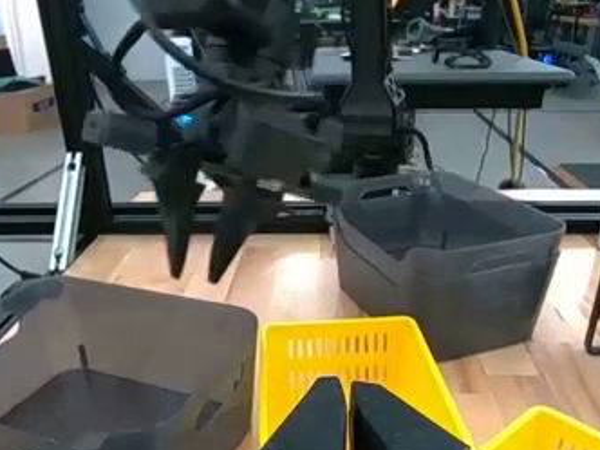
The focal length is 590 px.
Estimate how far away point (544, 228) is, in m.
0.495
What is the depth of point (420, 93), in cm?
103.5
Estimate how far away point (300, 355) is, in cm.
42.1
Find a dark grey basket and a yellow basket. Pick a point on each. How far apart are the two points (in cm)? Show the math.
Dark grey basket: pixel (427, 215), depth ≈ 63.5 cm
Yellow basket: pixel (369, 349), depth ≈ 42.8 cm
Offset in the image plane ≈ 15.4 cm
Depth offset = 63.5 − 42.8 = 20.7 cm
Total distance = √(offset in the image plane² + depth offset²) = √(15.4² + 20.7²) = 25.8 cm
